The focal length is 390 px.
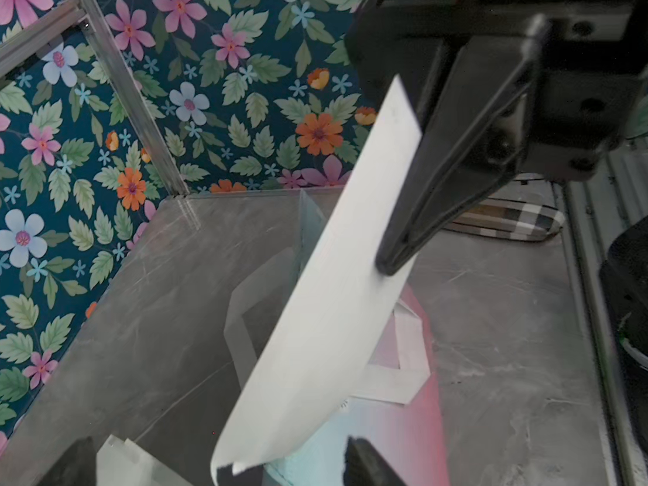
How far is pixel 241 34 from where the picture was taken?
0.660 meters

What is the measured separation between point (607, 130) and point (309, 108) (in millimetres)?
614

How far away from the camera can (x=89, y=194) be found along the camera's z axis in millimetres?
681

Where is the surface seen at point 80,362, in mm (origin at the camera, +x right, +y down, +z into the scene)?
(-407, 190, 590)

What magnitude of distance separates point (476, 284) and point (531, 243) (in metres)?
0.094

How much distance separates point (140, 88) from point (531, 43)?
31.47 inches

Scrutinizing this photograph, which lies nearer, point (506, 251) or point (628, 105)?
point (628, 105)

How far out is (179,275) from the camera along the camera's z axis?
2.260 ft

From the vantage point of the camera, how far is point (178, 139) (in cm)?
83.9

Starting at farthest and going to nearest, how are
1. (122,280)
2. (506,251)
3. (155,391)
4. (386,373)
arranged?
1. (122,280)
2. (506,251)
3. (155,391)
4. (386,373)

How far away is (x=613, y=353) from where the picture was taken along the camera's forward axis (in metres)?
0.490

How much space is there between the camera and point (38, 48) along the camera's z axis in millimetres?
560

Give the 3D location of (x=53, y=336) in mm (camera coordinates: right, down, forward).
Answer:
(-479, 158, 613)

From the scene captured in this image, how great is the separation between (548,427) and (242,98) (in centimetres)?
63.9

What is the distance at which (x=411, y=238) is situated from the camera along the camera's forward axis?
15.4 centimetres

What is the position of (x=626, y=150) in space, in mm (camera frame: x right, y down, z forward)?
(416, -126, 686)

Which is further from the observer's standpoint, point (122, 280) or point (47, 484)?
point (122, 280)

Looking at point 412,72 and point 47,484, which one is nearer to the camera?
point 47,484

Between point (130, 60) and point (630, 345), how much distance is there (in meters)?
0.848

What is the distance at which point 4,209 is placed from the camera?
1.722ft

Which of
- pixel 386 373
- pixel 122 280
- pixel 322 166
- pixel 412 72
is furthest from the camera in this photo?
pixel 322 166

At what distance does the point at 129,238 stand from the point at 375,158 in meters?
0.783

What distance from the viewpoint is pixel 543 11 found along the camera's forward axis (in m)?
0.153
